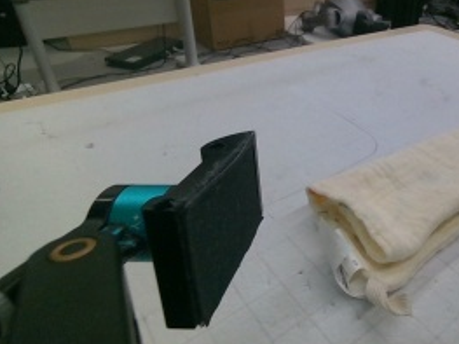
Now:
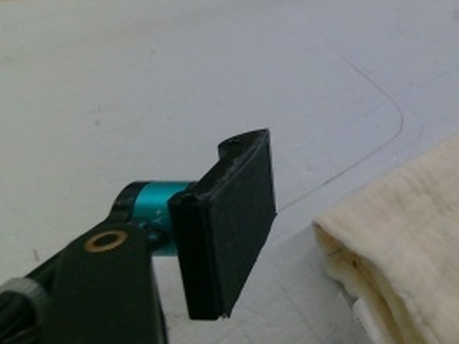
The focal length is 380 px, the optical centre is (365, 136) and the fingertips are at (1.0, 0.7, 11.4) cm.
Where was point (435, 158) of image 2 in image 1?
[394, 157]
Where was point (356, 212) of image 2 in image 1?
[336, 183]
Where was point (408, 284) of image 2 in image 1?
[371, 221]
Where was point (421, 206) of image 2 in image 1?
[383, 185]
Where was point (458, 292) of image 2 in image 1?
[406, 227]
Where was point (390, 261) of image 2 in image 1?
[359, 208]
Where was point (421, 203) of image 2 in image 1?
[383, 183]
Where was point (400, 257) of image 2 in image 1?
[367, 209]
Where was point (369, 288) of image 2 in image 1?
[345, 230]
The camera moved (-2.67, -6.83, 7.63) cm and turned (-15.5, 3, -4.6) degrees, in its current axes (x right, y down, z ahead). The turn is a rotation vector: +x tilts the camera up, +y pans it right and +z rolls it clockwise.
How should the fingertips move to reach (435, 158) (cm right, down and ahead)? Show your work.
In image 1: (394, 157)
Lens distortion: small
Without the rotation = (394, 157) rotated by (15.5, -3, 4.6) degrees = (377, 55)
Disparity in y = 55 - 158 = -103 px
Pixels from centre = 55 - 136 = -81 px
Depth = (focal length * move down - pixels from centre * move ahead) / disparity = (380 * (-6.83) - (-81) * 7.63) / (-103) = (-2595.4 - (-618.03)) / (-103) = -1977.37 / (-103) = 19.2 cm
Right of the camera = (x - centre x) * depth / focal length = (435 - 365) * 19.2 / 380 = 3.5 cm
Down from the camera = (y - centre y) * depth / focal length = (158 - 136) * 19.2 / 380 = 1.1 cm
Offset = (right, down, depth) - fingertips = (3.5, 1.1, 19.2) - (1.0, 0.7, 11.4) = (2.5, 0.4, 7.8) cm
Would the fingertips close on that exact spot? no
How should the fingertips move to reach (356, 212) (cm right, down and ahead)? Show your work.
In image 1: (336, 183)
Lens distortion: small
Without the rotation = (336, 183) rotated by (15.5, -3, 4.6) degrees = (316, 76)
Disparity in y = 76 - 212 = -136 px
Pixels from centre = 76 - 136 = -60 px
Depth = (focal length * move down - pixels from centre * move ahead) / disparity = (380 * (-6.83) - (-60) * 7.63) / (-136) = (-2595.4 - (-457.8)) / (-136) = -2137.6 / (-136) = 15.7 cm
Right of the camera = (x - centre x) * depth / focal length = (356 - 365) * 15.7 / 380 = -0.4 cm
Down from the camera = (y - centre y) * depth / focal length = (212 - 136) * 15.7 / 380 = 3.1 cm
Offset = (right, down, depth) - fingertips = (-0.4, 3.1, 15.7) - (1.0, 0.7, 11.4) = (-1.4, 2.4, 4.3) cm
Would the fingertips close on that exact spot? no
